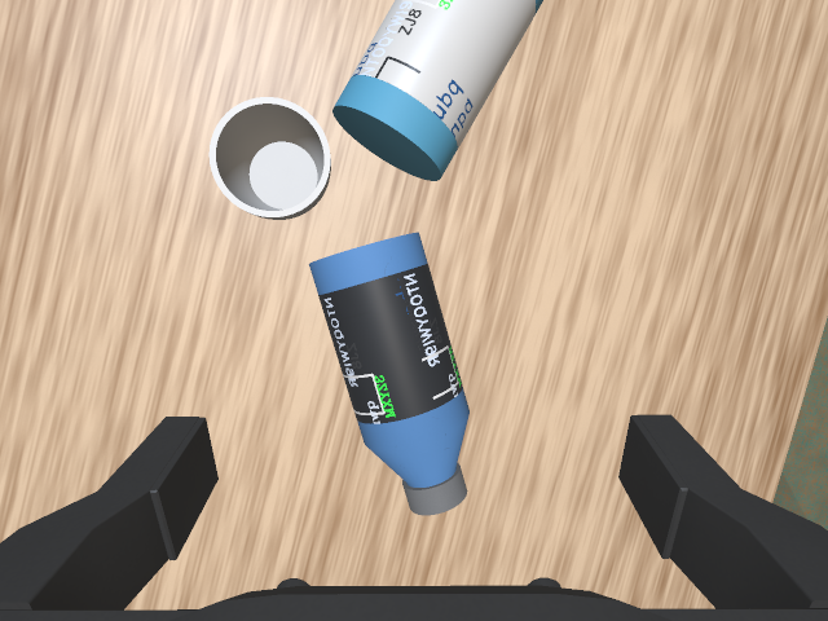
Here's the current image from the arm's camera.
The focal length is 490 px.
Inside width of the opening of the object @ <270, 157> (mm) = 45
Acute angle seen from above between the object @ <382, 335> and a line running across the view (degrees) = 74
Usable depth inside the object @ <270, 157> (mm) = 38
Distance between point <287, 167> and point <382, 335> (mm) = 103
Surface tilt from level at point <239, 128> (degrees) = 85
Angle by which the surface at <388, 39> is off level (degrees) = 44
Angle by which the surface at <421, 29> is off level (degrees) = 20
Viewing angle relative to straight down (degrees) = 8
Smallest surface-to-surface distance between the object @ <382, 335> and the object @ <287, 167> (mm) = 22
